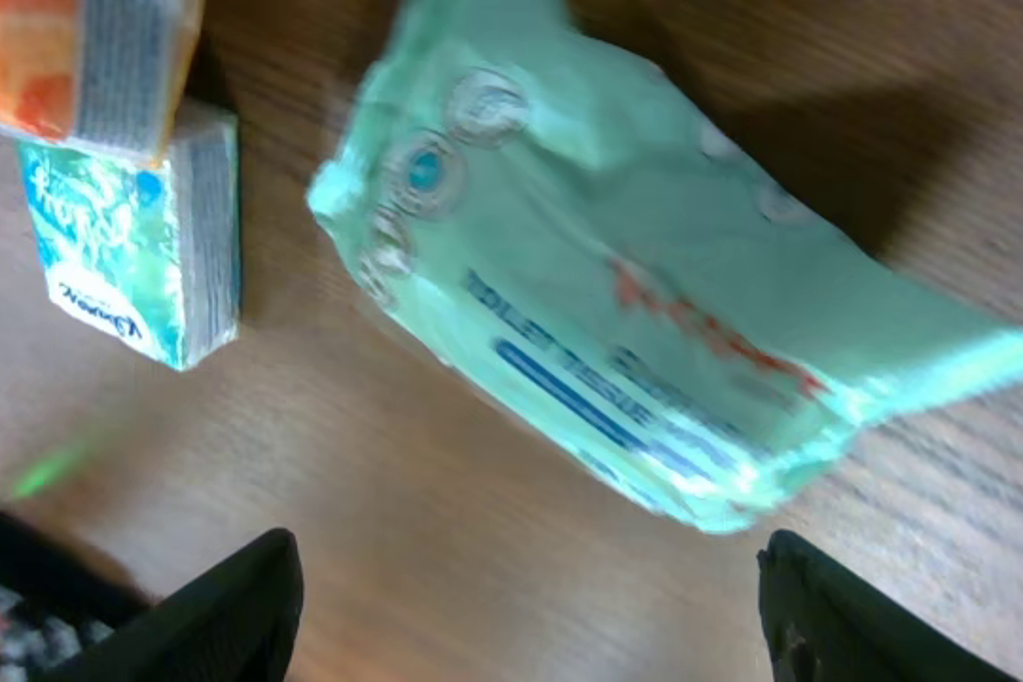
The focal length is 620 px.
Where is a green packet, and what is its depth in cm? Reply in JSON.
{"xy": [559, 226], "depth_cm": 10.7}
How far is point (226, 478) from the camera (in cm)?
25.5
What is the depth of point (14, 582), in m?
0.375
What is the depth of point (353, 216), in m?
0.121
